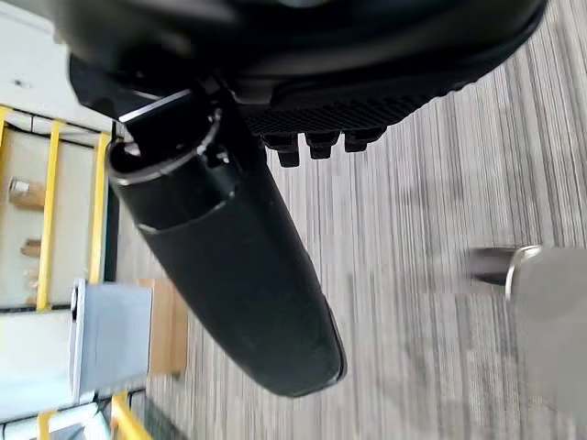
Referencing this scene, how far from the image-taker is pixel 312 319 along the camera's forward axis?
0.263 ft

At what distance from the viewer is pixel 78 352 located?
1.187 m

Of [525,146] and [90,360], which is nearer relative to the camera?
[525,146]

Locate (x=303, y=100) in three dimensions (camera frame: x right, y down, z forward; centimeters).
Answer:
(0.3, -3.1, 6.6)

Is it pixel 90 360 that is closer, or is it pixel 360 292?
pixel 360 292

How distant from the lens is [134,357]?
1.338 meters

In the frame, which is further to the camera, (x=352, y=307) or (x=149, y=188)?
(x=352, y=307)

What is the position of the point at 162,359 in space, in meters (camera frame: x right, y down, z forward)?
(-0.646, 0.662, 1.419)

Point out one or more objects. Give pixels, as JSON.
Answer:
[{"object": "plastic box", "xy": [110, 343]}]

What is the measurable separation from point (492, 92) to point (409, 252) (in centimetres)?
37.3

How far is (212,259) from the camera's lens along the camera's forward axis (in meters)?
0.062

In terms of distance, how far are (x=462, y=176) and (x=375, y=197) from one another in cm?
20.7

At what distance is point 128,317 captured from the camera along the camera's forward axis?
52.92 inches

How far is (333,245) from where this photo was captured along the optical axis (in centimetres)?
81.5

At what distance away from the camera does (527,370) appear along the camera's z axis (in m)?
0.462

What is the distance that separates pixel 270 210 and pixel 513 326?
610mm

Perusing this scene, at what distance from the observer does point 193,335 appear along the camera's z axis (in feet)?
4.586

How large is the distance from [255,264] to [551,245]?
60.3 cm
